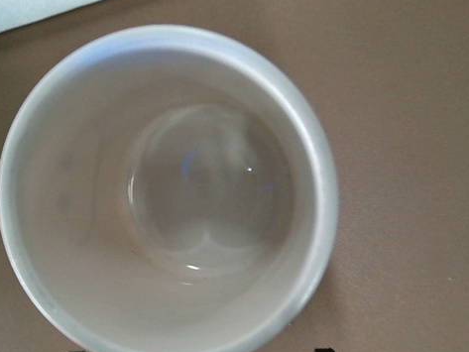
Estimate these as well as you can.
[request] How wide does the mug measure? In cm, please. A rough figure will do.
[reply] 10 cm
